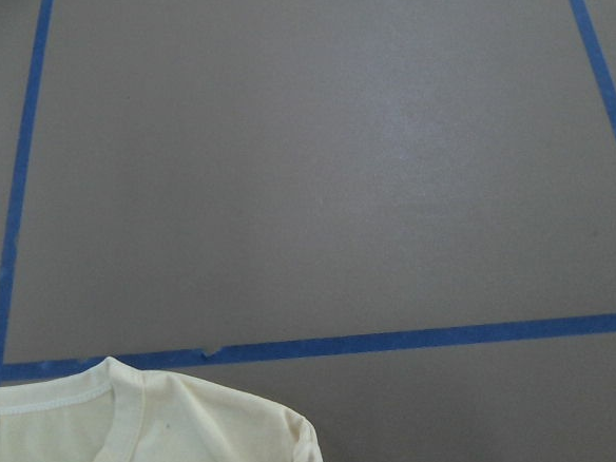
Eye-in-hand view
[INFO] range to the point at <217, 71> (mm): 352
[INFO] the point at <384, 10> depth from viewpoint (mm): 360
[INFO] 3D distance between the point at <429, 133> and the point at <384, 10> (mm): 109
